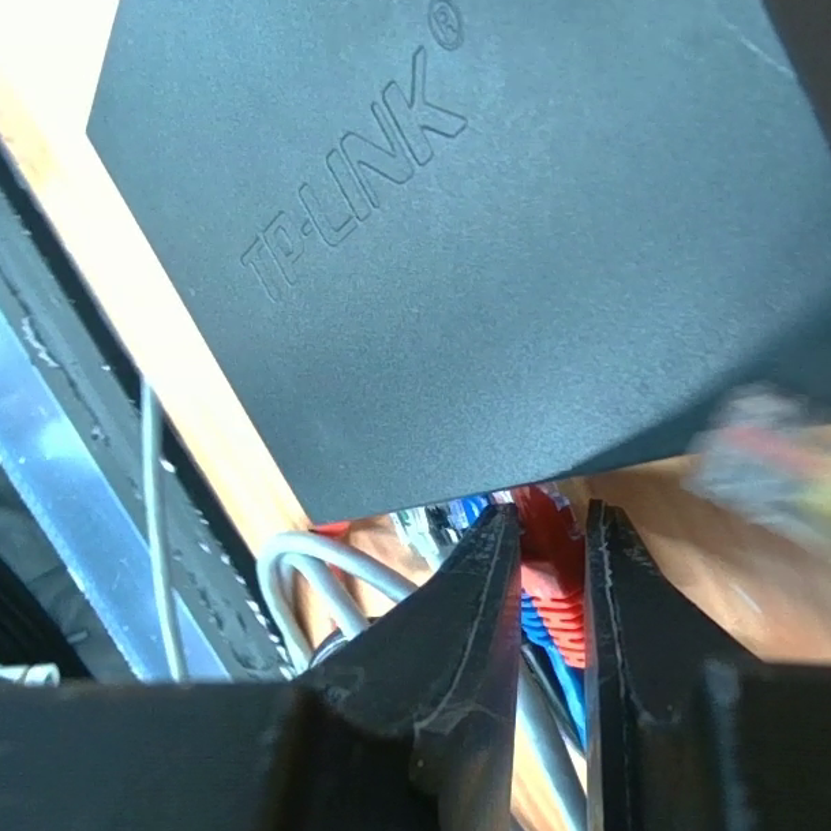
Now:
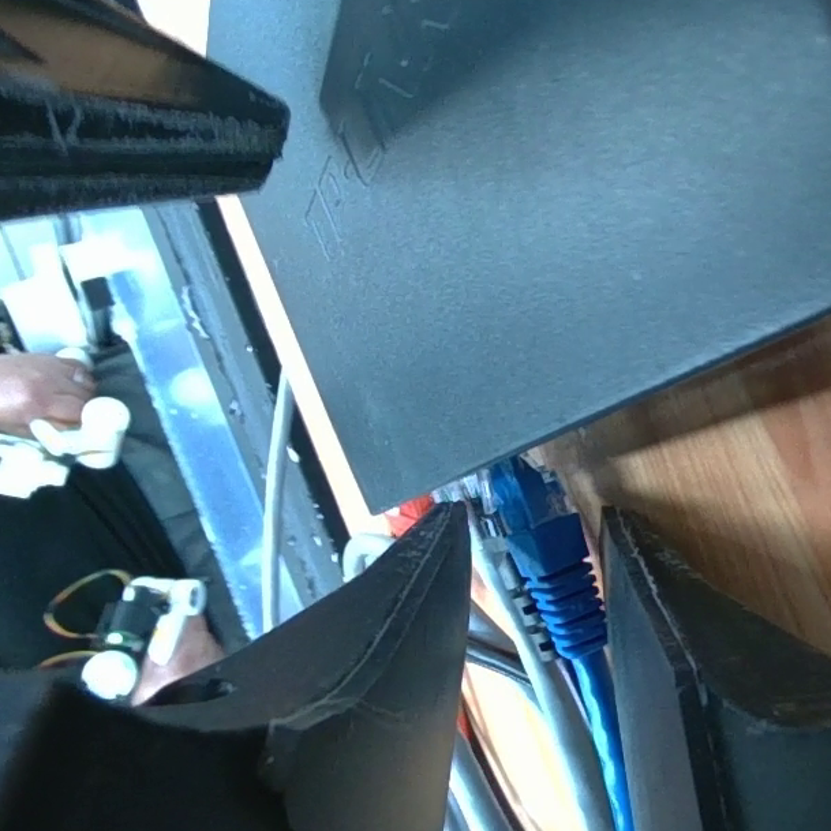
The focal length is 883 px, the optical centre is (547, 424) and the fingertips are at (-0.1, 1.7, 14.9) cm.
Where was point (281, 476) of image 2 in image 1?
[161, 495]
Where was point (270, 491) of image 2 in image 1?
[152, 514]
